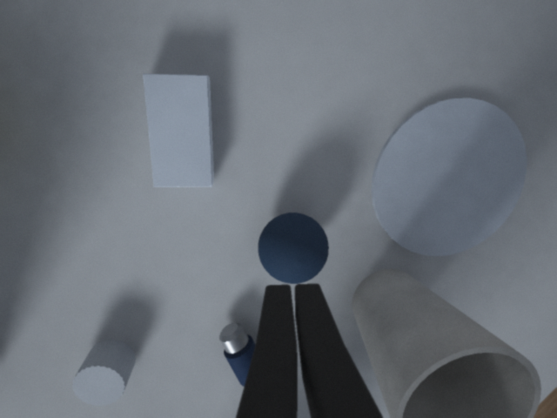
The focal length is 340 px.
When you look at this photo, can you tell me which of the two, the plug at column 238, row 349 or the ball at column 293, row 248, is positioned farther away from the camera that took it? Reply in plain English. Between the plug at column 238, row 349 and the ball at column 293, row 248, the object deeper in the scene is the plug.
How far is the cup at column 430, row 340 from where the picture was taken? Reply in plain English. The cup at column 430, row 340 has a depth from the camera of 5.9 in.
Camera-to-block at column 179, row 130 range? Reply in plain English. The camera is separated from the block at column 179, row 130 by 6.7 in.
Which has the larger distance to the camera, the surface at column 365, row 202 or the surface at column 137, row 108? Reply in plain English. Depth comparison of the surface at column 365, row 202 and the surface at column 137, row 108: the farther is the surface at column 365, row 202.
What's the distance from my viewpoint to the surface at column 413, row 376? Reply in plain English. In this image, the depth of the surface at column 413, row 376 is roughly 5.6 in.
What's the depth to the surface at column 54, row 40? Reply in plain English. From where the picture was taken, the surface at column 54, row 40 is about 6.6 in away.
